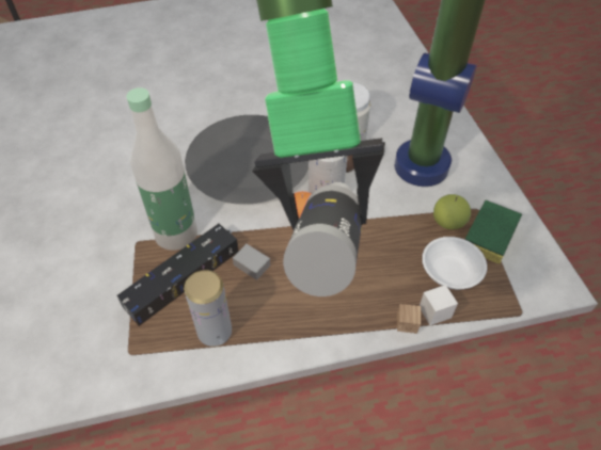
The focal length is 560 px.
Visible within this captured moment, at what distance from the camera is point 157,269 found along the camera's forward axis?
88.1 centimetres

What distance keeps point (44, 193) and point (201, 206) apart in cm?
30.2

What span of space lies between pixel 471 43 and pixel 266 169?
503 millimetres

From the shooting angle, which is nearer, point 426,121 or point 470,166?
point 426,121

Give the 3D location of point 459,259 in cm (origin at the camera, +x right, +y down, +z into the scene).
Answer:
(25.8, 5.6, 93.6)

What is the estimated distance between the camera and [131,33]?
135.2 centimetres

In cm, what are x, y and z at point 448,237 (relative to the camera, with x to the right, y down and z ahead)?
(24.0, 2.0, 93.4)

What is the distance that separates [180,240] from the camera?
3.069 ft

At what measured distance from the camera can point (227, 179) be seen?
104.9 cm

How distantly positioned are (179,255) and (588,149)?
1679mm

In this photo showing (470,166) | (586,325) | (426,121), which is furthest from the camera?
(586,325)

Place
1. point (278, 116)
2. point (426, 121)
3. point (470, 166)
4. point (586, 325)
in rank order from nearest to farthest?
point (278, 116) → point (426, 121) → point (470, 166) → point (586, 325)

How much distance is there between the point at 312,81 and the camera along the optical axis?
44.3 centimetres

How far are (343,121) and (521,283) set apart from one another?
1.911 feet

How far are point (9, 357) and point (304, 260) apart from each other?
24.16 inches

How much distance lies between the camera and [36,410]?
780mm

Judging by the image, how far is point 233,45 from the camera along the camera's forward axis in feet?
4.327

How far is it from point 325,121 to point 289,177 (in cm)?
6.8

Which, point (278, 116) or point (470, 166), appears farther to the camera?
point (470, 166)

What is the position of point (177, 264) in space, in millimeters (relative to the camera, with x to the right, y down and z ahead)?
(-195, 63, 886)

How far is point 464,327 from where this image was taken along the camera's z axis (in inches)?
34.20

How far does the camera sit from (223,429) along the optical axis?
4.643 feet
